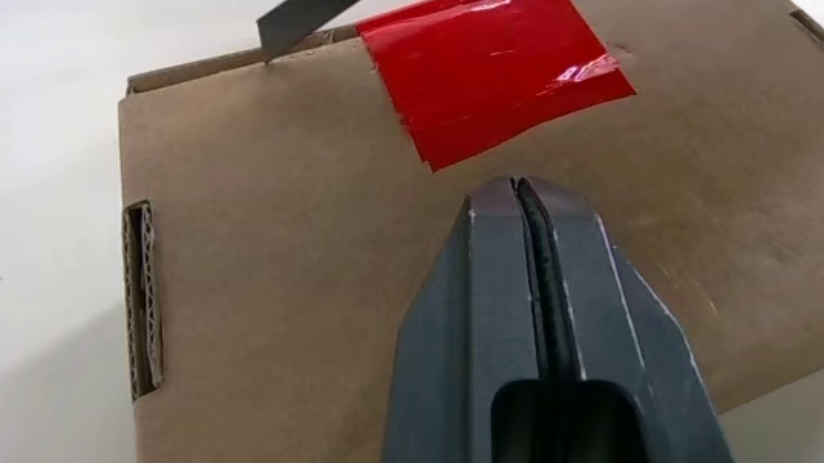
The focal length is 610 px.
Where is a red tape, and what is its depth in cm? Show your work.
Location: (486, 60)
Edge pixels: (391, 99), (585, 24)
Size in the image = sqrt((585 - 391)^2 + (99 - 24)^2) = 208 px
Real size ≈ 4.8 cm
Distance = focal length * real size / size in the image = 610 * 4.8 / 208 = 14.1 cm
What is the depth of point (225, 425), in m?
0.087
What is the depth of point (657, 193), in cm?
11.0
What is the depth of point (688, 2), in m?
0.143
